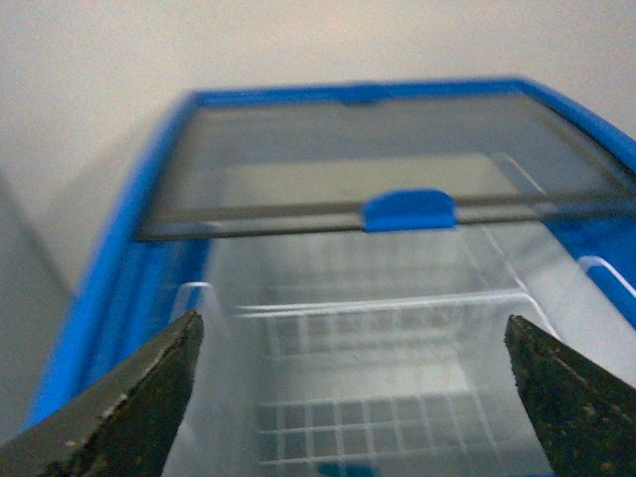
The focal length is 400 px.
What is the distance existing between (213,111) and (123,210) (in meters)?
0.234

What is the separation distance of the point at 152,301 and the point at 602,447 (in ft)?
1.040

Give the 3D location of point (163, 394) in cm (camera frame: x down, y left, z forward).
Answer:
(3.0, 3.0, 7.8)

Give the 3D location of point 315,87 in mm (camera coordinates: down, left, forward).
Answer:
(-221, 3, 561)

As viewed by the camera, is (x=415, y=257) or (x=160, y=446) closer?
(x=160, y=446)

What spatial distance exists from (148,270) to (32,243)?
550mm

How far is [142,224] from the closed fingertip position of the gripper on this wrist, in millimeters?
289

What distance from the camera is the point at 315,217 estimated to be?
0.343 meters

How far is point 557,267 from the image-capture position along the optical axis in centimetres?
45.6

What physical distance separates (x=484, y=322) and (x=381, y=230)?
0.315m

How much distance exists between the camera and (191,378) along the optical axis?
0.298 feet

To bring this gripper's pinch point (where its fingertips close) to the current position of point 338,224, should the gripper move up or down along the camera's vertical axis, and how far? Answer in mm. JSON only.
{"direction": "up", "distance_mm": 38}

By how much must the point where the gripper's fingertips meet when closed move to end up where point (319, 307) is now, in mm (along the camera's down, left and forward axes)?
(59, 7, 399)

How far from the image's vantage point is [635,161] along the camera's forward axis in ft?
1.230

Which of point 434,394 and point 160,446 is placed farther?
point 434,394

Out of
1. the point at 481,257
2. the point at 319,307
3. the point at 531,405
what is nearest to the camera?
the point at 531,405

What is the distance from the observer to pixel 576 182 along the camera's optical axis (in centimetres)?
38.0

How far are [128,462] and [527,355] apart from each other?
0.273 feet

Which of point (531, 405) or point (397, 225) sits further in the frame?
point (397, 225)

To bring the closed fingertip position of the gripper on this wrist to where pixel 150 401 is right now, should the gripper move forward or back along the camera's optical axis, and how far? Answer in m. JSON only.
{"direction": "back", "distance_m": 0.029}

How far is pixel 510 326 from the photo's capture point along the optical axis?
0.098 m

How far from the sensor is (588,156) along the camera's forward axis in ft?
1.346

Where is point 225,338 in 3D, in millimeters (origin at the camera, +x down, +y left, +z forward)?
(103, 101, 431)

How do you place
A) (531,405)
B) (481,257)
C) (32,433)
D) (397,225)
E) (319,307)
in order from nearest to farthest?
1. (32,433)
2. (531,405)
3. (397,225)
4. (319,307)
5. (481,257)

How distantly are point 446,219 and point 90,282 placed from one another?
28.1 centimetres

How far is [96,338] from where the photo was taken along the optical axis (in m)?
0.270

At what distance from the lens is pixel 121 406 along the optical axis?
0.216ft
